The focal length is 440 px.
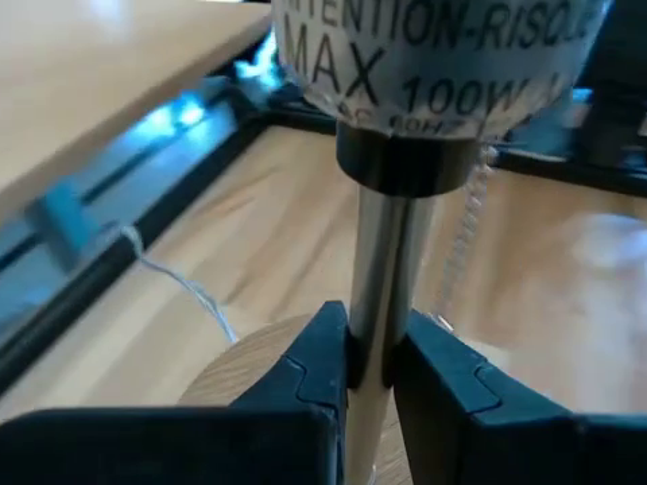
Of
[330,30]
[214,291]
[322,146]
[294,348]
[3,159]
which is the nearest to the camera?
[330,30]

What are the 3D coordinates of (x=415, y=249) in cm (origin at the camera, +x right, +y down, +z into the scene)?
(1.5, 0.1, 7.4)

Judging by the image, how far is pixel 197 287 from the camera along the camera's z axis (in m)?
0.38

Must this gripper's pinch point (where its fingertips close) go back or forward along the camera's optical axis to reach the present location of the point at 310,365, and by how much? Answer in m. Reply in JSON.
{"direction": "back", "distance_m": 0.039}

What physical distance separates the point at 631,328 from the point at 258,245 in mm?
315

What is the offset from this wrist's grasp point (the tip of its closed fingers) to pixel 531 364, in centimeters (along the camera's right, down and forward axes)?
(14.0, 6.7, 20.2)

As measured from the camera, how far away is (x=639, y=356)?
312mm

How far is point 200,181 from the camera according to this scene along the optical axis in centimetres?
48.4

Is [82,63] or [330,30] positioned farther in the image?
[82,63]

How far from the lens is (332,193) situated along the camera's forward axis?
475 millimetres

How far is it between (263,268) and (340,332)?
31.5cm

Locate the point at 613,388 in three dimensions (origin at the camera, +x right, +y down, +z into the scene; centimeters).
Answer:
(19.7, 9.9, 29.5)

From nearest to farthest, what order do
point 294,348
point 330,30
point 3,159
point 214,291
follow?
point 330,30, point 294,348, point 214,291, point 3,159

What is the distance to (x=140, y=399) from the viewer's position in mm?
303

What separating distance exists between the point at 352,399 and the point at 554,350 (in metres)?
0.28

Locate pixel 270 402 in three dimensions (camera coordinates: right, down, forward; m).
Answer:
(-0.007, 0.022, 0.060)

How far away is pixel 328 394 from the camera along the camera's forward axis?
0.06m

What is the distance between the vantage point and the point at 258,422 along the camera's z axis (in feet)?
0.12

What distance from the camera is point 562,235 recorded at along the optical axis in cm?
41.0

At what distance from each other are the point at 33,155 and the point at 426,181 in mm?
487

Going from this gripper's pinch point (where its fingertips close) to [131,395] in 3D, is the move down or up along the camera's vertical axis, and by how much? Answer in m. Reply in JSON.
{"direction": "down", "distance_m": 0.089}

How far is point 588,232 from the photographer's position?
0.41m

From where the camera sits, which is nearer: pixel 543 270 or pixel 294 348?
pixel 294 348

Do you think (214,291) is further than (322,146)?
No

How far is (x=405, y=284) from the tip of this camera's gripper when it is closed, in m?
0.04

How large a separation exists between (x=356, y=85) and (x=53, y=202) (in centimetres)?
48.7

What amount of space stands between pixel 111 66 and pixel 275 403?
26.75 inches
